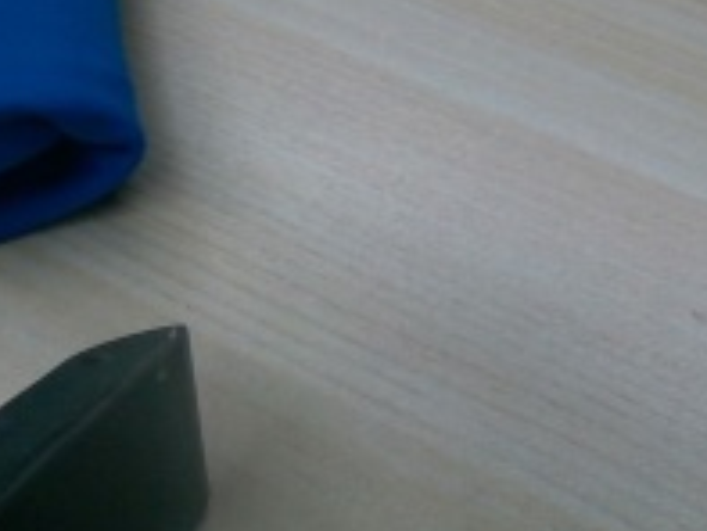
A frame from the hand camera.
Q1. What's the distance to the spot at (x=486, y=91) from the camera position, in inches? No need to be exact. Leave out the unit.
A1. 5

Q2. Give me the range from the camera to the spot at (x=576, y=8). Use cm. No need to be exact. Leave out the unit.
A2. 13

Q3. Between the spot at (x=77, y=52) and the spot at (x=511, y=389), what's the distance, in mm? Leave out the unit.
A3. 86

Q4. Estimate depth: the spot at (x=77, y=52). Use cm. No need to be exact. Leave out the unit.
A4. 13

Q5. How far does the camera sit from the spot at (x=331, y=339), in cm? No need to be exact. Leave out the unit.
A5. 11

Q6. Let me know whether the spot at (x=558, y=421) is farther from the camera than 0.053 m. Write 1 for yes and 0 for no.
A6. 1

